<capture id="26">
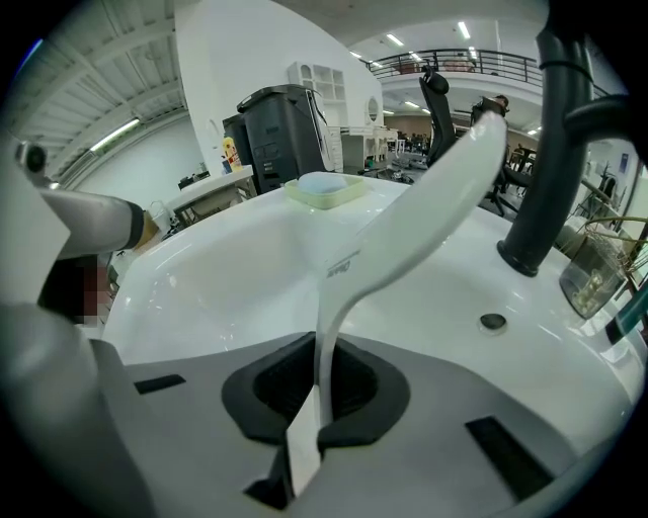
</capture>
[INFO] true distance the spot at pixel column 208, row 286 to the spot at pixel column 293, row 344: 12.8 centimeters
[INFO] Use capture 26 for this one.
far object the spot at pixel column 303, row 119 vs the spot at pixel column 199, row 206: the spot at pixel column 303, row 119
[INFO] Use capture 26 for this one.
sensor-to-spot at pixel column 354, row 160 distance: 266.6 centimeters
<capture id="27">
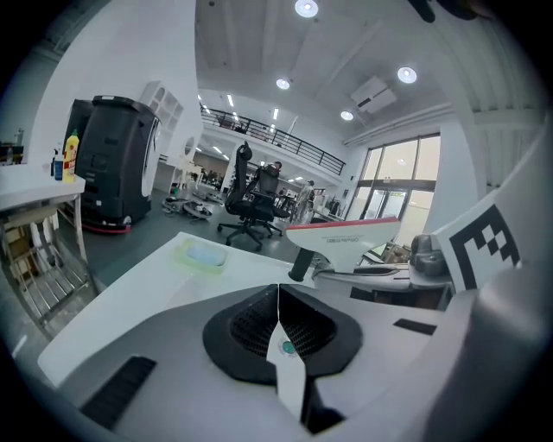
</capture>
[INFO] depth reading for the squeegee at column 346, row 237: 14.9 centimeters
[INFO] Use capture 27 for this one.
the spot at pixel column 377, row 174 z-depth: 441.9 centimeters
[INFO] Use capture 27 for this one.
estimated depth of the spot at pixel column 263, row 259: 37.4 centimeters
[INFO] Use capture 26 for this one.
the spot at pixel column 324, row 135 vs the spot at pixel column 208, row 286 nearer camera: the spot at pixel column 208, row 286
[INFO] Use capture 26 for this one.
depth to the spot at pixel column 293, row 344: 7.3 centimeters
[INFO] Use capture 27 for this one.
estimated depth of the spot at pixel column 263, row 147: 542.3 centimeters
